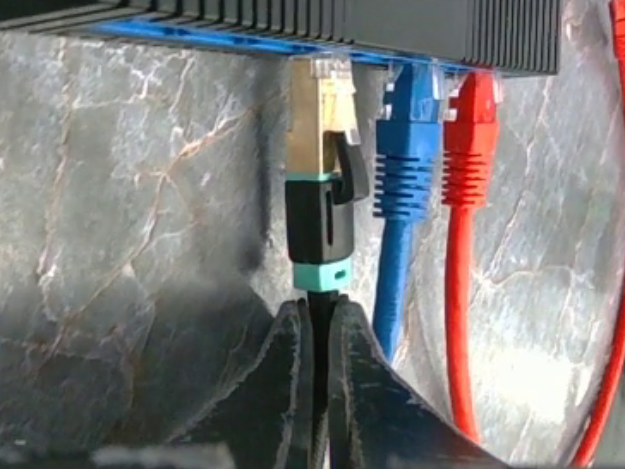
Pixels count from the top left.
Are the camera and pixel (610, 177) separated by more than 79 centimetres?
no
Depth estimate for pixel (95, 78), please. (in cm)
11.2 centimetres
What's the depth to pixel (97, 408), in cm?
11.8 centimetres
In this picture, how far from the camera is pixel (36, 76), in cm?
10.5 centimetres
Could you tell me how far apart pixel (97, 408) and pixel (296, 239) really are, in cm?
4.3 centimetres
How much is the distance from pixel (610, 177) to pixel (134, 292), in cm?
26.0 centimetres
